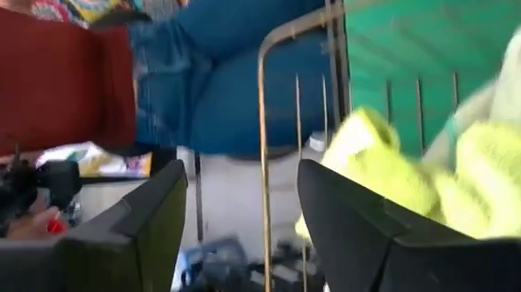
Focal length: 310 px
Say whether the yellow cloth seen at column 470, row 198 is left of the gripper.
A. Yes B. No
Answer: B
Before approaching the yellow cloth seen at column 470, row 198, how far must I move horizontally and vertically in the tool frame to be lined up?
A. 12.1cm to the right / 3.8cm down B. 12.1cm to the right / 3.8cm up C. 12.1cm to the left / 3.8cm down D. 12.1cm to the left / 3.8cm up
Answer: A
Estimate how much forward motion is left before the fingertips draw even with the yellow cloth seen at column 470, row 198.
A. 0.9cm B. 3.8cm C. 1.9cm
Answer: B
